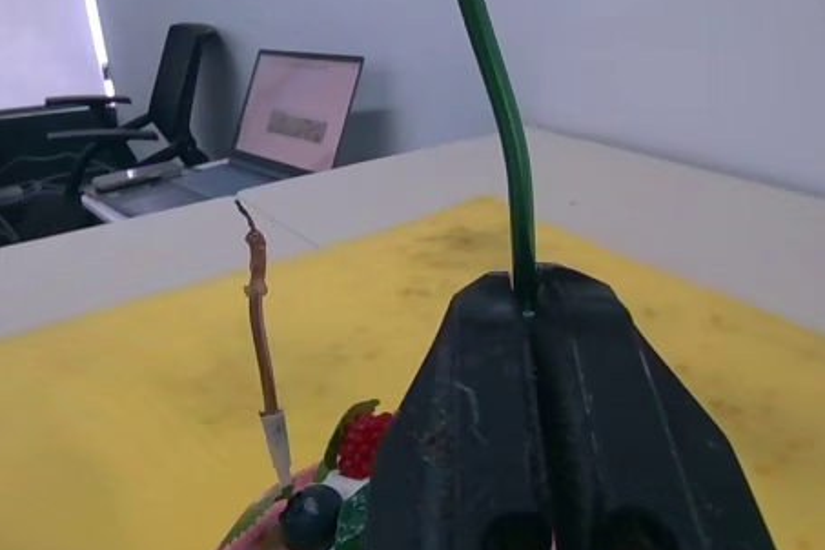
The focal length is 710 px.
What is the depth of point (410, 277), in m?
0.457
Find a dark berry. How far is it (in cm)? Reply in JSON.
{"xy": [308, 519], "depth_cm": 15.0}
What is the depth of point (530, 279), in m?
0.093
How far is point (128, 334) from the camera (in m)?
0.397
